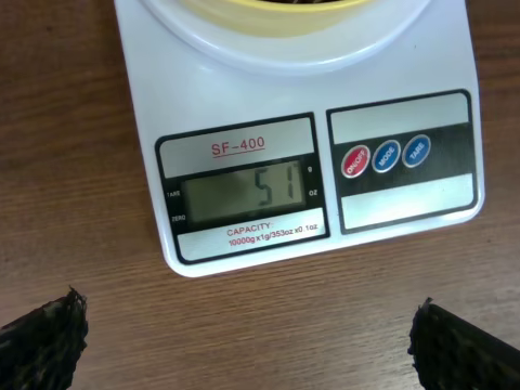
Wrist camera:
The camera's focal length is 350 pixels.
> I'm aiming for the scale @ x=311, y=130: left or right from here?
Right.
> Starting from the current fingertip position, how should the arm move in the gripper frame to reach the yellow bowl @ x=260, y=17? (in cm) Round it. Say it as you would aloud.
Zero centimetres right, seven centimetres up and seven centimetres forward.
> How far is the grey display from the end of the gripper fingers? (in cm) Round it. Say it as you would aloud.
Seven centimetres.
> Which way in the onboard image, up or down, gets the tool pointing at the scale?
Up.
